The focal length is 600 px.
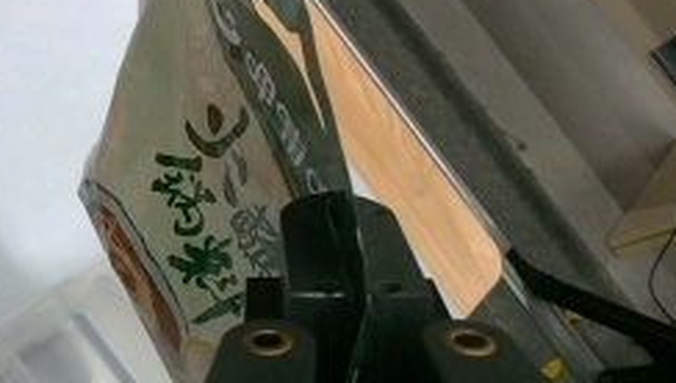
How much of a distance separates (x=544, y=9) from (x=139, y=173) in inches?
72.30

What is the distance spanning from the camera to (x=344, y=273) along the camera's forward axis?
0.084 m

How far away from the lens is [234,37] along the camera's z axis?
99mm

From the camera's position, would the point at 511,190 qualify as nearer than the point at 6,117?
No

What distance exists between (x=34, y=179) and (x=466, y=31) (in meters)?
1.423

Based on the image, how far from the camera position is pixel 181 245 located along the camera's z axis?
0.161m

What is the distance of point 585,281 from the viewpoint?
1475 mm

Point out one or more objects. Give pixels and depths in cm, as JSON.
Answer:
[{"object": "pouch", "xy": [203, 181], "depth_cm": 14.4}]

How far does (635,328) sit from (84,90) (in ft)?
3.860

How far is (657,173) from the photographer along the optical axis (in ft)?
5.702

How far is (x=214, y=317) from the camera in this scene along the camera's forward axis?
0.164 meters

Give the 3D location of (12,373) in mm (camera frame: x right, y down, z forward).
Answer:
(-162, 91, 282)

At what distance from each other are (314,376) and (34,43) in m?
0.357

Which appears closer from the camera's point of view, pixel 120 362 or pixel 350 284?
pixel 350 284

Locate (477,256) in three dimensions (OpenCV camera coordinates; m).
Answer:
(0.111, 0.053, 0.499)

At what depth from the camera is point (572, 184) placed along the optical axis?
1577mm

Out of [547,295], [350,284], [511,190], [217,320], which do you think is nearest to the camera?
[350,284]

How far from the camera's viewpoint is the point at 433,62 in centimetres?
149.0
